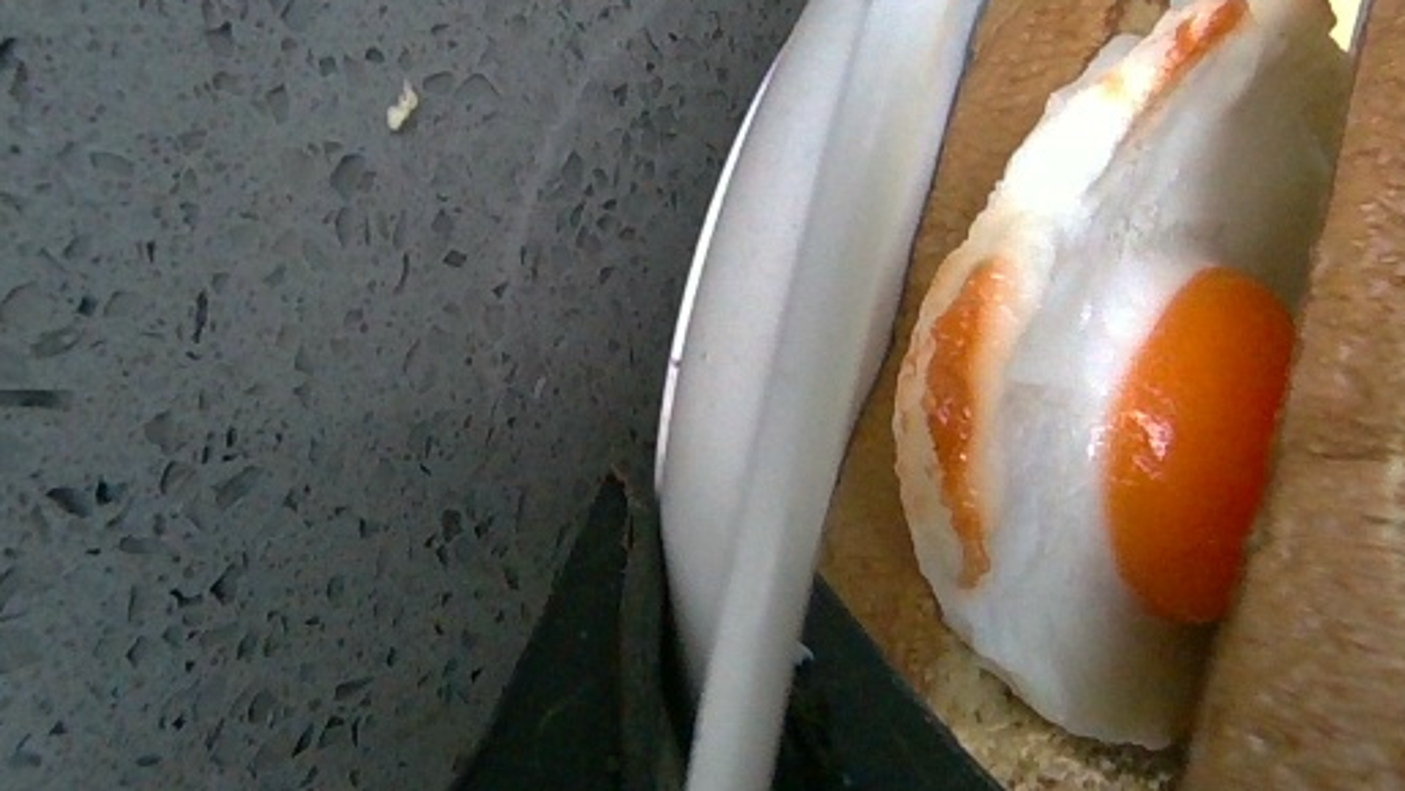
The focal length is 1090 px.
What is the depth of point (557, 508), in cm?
10.7
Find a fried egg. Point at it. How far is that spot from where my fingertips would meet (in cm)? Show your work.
Where the fingertips would meet: at (659, 510), depth ≈ 10.2 cm
Fried egg: at (1095, 369), depth ≈ 9.7 cm
Forward = object depth - fingertip depth = 9.7 - 10.2 = -0.5 cm
Right of the fingertips ≈ 3.9 cm
Down from the fingertips ≈ -1.4 cm
Distance = sqrt(forward^2 + right^2 + down^2) = sqrt((-0.5)^2 + 3.9^2 + (-1.4)^2) = 4.2 cm
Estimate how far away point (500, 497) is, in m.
0.101
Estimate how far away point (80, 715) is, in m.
0.077
